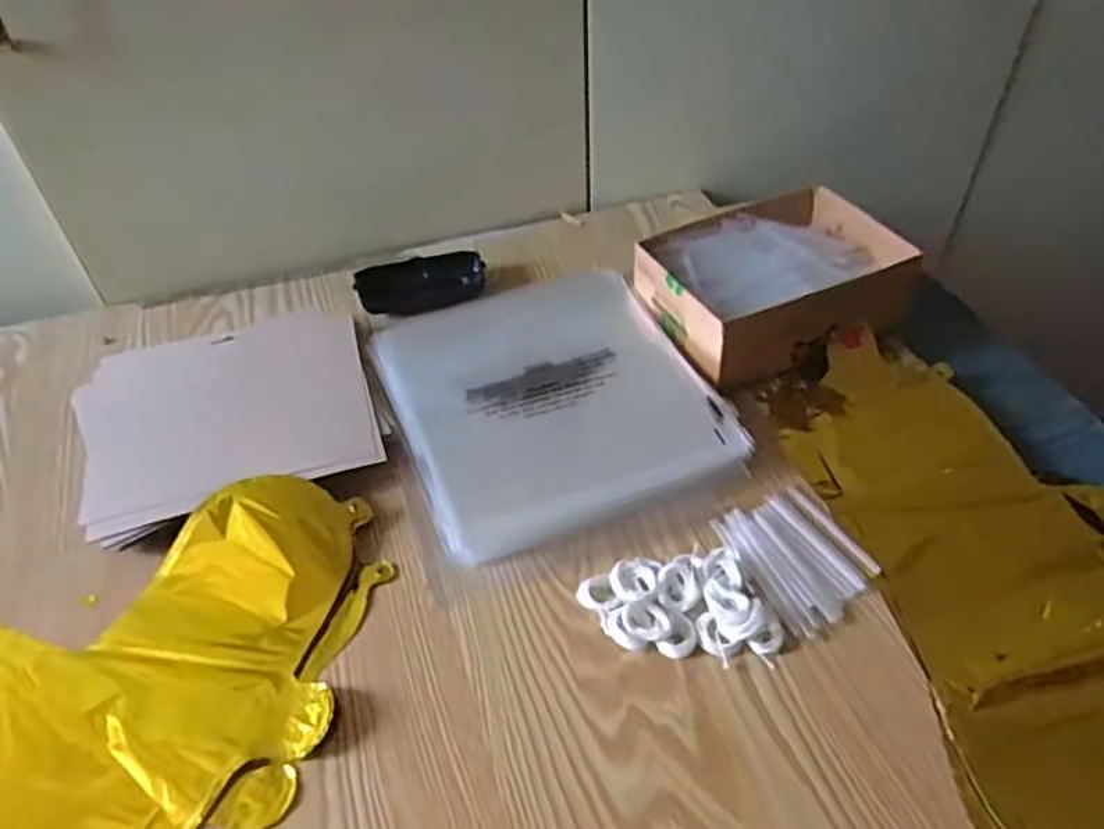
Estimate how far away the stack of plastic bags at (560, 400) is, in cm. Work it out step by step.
Edges: (435, 524), (732, 407)
Actual span ≈ 23.9 cm
Span in pixels = sqrt((732 - 435)^2 + (524 - 407)^2) = 319 px
Focal length ≈ 790 px
Depth = focal length * actual span / span in pixels = 790 * 23.9 / 319 = 59.2 cm
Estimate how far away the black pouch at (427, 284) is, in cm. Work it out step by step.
Edges: (358, 298), (485, 271)
Actual span ≈ 11.6 cm
Span in pixels = sqrt((485 - 358)^2 + (298 - 271)^2) = 130 px
Depth = focal length * actual span / span in pixels = 790 * 11.6 / 130 = 70.5 cm
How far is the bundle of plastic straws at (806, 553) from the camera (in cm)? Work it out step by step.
Edges: (735, 508), (826, 626)
Actual span ≈ 9.3 cm
Span in pixels = sqrt((826 - 735)^2 + (626 - 508)^2) = 149 px
Depth = focal length * actual span / span in pixels = 790 * 9.3 / 149 = 49.3 cm
